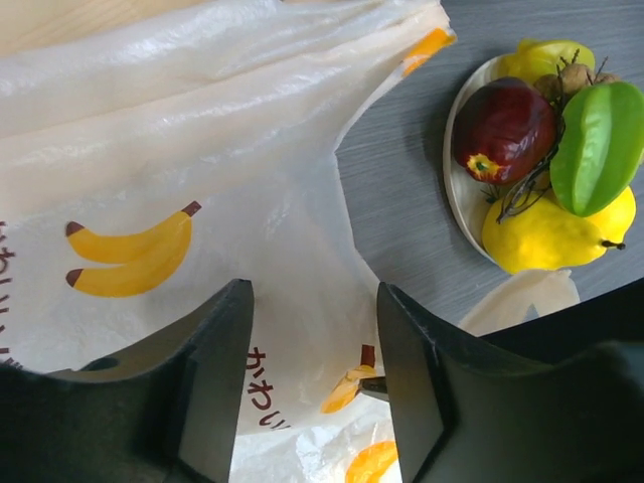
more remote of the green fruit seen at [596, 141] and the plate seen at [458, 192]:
The plate.
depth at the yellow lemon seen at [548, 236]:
303 mm.
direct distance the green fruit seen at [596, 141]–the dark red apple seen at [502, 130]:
66 mm.
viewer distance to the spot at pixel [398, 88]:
323 mm.
